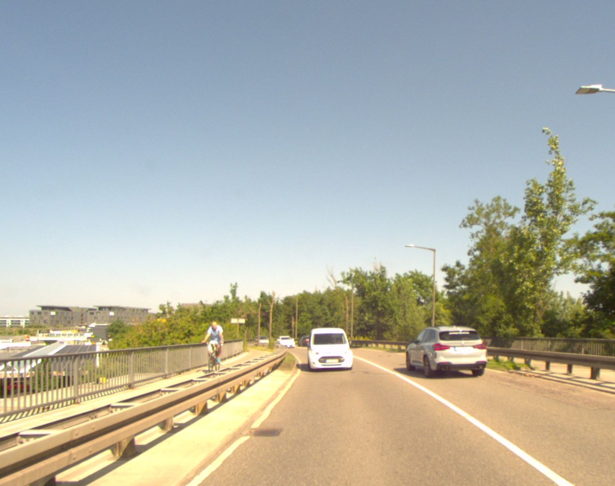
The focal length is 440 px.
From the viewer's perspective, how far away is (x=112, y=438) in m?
4.08

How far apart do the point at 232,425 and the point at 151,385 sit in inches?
243

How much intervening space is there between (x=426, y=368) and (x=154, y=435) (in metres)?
10.4

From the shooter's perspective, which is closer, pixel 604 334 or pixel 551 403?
pixel 551 403

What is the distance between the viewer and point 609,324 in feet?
57.7

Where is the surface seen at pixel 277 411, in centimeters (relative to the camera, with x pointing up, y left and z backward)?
(-348, 61, -873)

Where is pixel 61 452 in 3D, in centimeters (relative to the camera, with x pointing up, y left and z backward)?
(-163, 190, -339)

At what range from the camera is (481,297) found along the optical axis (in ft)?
83.2

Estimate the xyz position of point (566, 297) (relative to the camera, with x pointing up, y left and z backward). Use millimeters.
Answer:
(-7793, -39224, -61496)

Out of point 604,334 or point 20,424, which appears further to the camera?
point 604,334

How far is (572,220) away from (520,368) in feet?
32.7

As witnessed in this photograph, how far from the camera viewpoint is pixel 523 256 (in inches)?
790

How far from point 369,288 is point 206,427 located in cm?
3497

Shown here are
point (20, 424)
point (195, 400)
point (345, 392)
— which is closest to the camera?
point (195, 400)

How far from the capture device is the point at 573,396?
9003 mm

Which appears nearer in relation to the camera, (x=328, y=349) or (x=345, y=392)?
(x=345, y=392)

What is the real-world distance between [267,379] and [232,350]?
401 inches

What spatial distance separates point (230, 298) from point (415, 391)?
210 feet

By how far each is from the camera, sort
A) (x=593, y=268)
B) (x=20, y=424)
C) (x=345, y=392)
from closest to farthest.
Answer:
(x=20, y=424)
(x=345, y=392)
(x=593, y=268)

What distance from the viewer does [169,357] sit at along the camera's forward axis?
44.2ft

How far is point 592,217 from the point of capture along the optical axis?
20.4m

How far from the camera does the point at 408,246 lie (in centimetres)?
3677

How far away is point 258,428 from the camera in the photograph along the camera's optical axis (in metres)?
7.33
